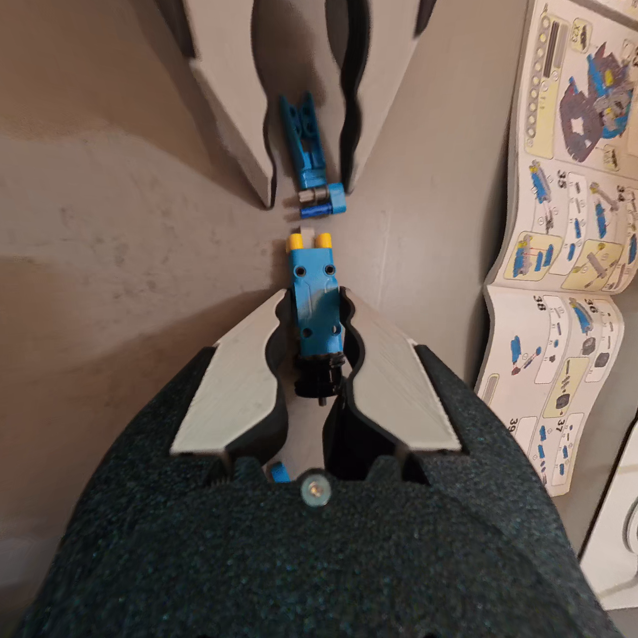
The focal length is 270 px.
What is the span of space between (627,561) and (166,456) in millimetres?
484

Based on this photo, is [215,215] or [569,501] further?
[569,501]

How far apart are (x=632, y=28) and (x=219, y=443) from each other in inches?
14.29

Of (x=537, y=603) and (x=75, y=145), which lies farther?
(x=75, y=145)

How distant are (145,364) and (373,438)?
0.437 ft

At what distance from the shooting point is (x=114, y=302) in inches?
5.41

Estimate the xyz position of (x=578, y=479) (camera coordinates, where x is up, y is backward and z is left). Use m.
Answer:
(-0.151, -0.252, -0.244)

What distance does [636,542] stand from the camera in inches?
10.88

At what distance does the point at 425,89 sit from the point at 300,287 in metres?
0.144

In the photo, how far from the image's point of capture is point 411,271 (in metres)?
0.178

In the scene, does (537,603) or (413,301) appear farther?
(413,301)

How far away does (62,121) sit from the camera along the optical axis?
0.399ft

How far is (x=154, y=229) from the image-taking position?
13.7 centimetres

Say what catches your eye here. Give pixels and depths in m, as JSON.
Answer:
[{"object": "grey table", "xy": [138, 241], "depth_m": 0.136}, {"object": "blue brick assembly", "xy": [316, 303], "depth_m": 0.142}]

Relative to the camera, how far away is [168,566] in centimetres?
4.2

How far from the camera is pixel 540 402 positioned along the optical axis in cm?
21.6

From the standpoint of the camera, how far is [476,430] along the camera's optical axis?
66 mm

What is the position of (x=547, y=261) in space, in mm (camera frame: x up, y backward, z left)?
(41, -188, -161)
